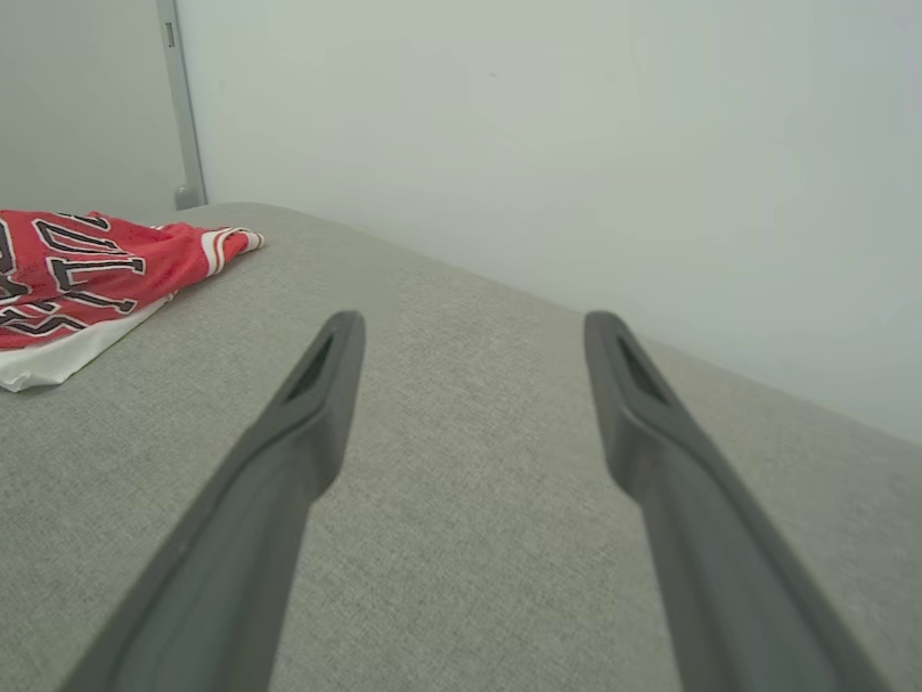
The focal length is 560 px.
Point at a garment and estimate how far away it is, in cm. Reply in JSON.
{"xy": [15, 288], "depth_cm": 35.5}
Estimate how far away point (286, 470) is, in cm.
7.4
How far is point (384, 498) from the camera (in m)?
0.283
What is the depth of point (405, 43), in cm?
67.0
